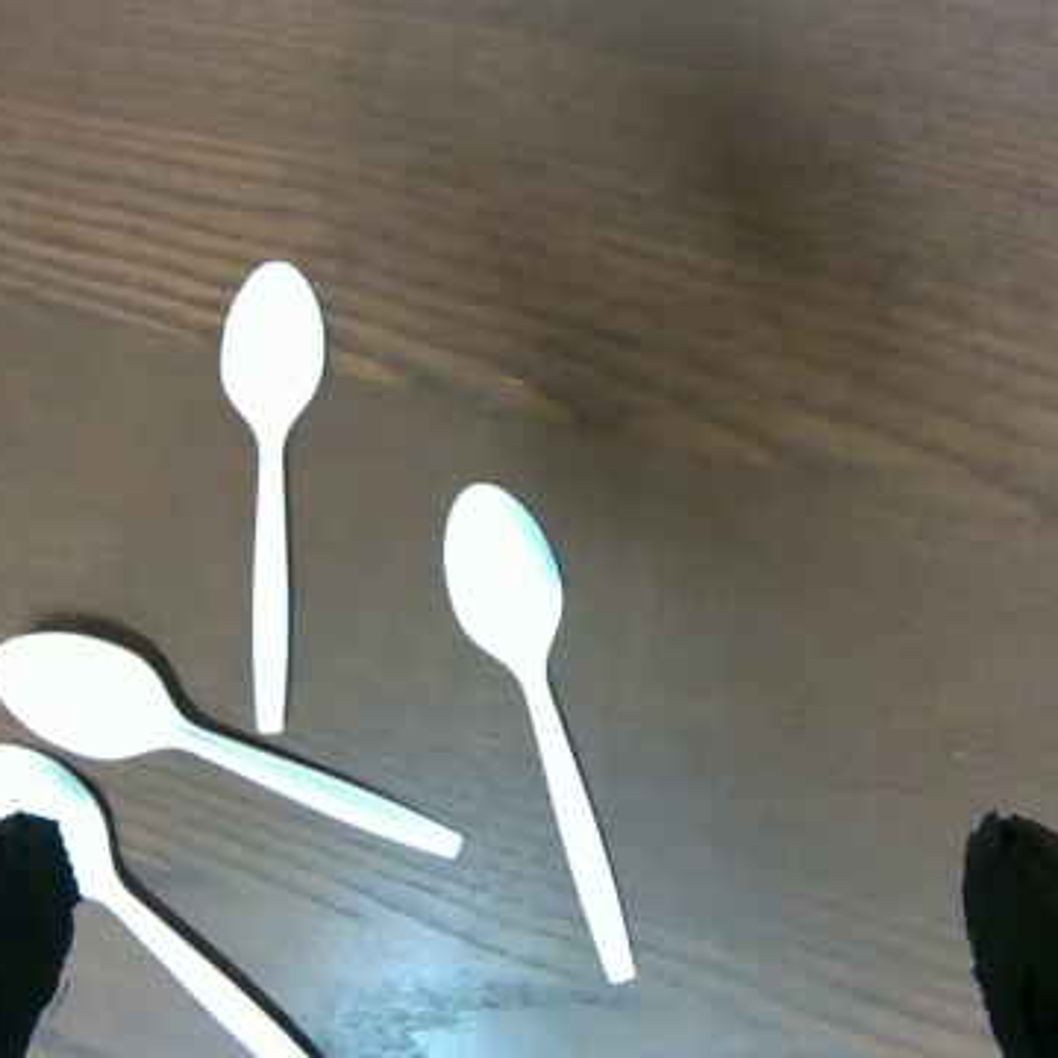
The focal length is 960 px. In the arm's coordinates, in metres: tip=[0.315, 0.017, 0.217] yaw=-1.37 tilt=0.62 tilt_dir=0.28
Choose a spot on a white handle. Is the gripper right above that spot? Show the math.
White handle: pixel (574, 812)
Where the gripper would land: (539, 744)
Error right in the image ≈ 0.012 m
Error up in the image ≈ -0.022 m
Image right, in the arm's axes = (cos(yaw), sin(yaw)) = (cos(-1.37), sin(-1.37)) = (0.199, -0.980)
Image up, in the arm's axes = (-sin(yaw), cos(yaw)) = (0.980, 0.199)
Move = error right · image right + error up · image up = 0.012 · (0.199, -0.980) + (-0.022) · (0.980, 0.199) = (-0.019, -0.016) m
Goal = tip + move = (0.315, 0.017) + (-0.019, -0.016) = (0.296, 0.001) m
Length of the move = √((-0.019)² + (-0.016)²) = 0.025 m
Lined up (within 0.02 m)? 0.025 ≥ 0.02, so no
